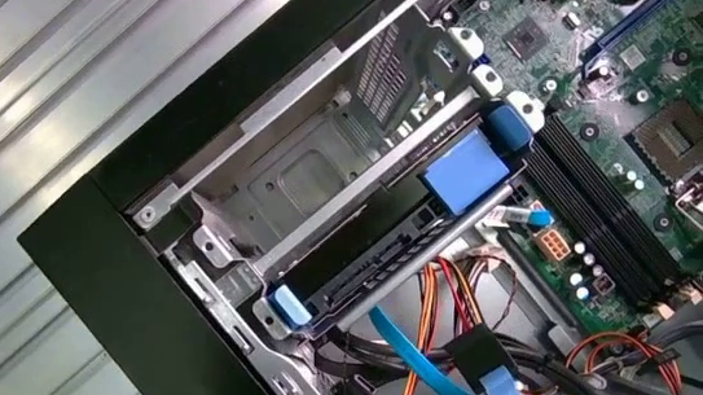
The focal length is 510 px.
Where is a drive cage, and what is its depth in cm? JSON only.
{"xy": [315, 183], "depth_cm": 34.7}
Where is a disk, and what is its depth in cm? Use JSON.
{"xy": [392, 259], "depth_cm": 20.2}
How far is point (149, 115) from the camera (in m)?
0.354
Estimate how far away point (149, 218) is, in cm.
18.6
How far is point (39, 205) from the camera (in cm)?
36.0
